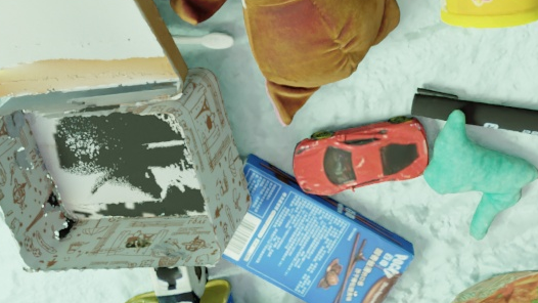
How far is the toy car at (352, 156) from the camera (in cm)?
72.8
